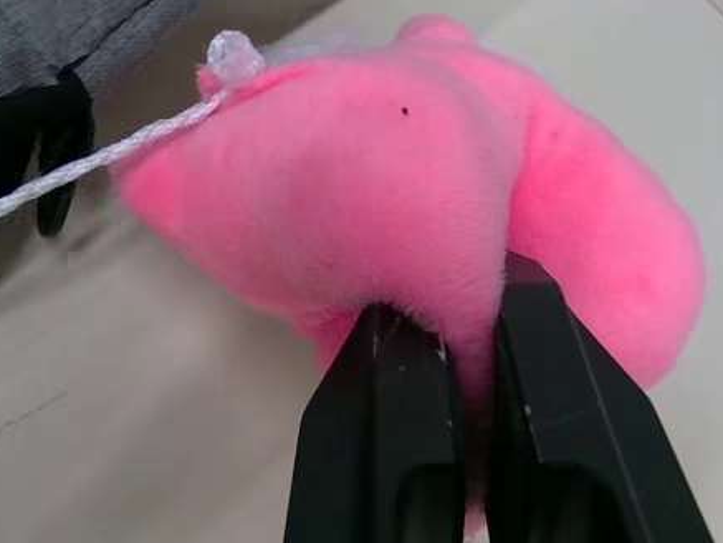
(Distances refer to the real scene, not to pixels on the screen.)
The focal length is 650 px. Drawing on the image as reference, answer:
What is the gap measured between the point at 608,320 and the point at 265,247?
0.051 metres

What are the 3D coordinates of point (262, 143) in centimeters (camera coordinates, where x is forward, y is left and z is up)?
(8.6, 1.3, 1.7)

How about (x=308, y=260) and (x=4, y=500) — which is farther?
(x=4, y=500)

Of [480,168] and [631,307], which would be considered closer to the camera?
[480,168]

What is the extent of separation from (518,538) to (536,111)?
0.218 ft

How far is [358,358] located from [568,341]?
22 mm

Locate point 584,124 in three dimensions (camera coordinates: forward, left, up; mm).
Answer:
(107, -37, 24)

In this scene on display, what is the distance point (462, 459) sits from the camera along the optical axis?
0.062 meters

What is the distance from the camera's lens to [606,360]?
2.63 inches

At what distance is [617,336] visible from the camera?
9.7 centimetres

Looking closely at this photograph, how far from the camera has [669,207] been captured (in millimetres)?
106

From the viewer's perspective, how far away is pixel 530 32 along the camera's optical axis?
184mm

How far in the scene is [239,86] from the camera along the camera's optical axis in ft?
0.316

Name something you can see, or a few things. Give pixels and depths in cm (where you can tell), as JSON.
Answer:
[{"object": "pink fluffy ball", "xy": [402, 182], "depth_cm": 7.3}, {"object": "white string", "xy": [23, 191]}]

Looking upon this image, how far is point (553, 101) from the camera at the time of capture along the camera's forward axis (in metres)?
0.107

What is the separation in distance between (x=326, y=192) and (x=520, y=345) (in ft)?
0.093

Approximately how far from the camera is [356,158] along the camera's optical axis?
76 millimetres
